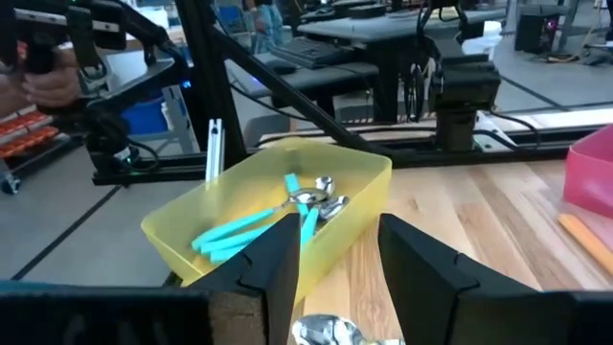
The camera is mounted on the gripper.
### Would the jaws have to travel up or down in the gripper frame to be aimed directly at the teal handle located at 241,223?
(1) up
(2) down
2

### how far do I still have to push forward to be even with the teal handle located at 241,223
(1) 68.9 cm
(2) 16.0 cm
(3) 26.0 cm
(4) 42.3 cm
3

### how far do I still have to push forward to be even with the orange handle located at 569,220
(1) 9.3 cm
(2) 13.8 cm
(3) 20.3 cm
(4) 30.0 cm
3

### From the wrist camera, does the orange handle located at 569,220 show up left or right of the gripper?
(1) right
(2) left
1

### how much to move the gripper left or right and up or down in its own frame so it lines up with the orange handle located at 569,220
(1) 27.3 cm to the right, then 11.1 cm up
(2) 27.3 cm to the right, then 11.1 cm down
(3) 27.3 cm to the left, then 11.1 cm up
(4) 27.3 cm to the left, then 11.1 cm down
2

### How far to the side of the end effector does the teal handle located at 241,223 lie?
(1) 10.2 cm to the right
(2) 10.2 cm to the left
2

